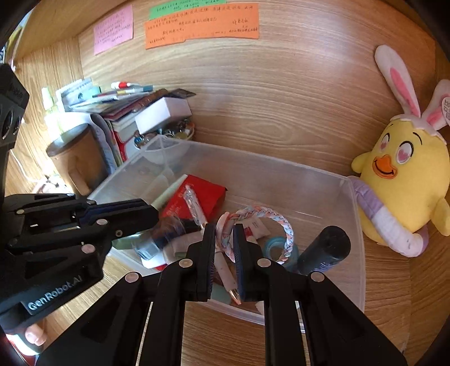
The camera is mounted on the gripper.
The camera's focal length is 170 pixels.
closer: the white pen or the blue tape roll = The white pen
